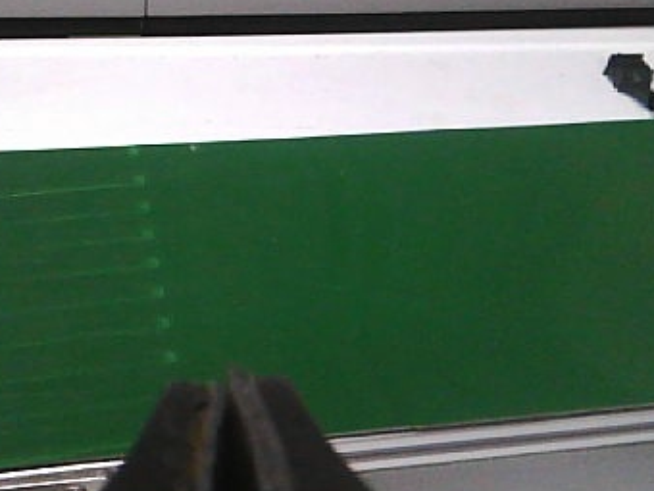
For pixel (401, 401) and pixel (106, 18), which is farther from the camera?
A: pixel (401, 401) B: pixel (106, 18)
B
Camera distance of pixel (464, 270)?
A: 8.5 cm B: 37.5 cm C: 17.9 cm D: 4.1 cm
B
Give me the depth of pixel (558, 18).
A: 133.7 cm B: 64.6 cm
B
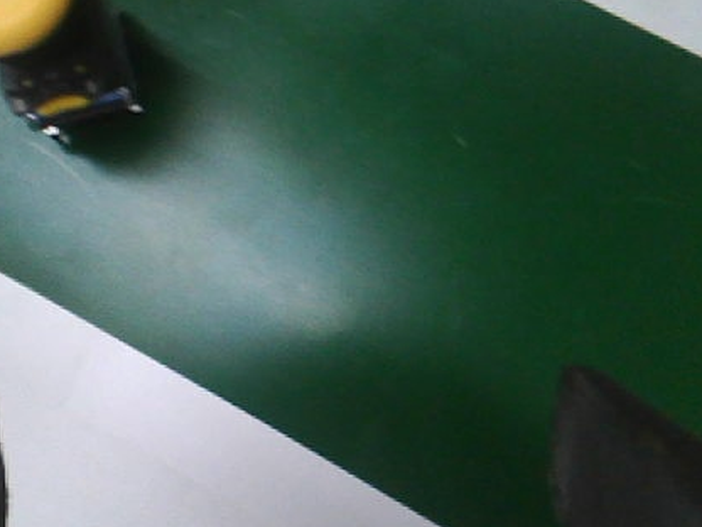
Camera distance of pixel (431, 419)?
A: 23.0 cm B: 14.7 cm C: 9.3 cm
A
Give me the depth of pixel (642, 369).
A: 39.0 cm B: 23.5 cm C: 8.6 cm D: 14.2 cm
B
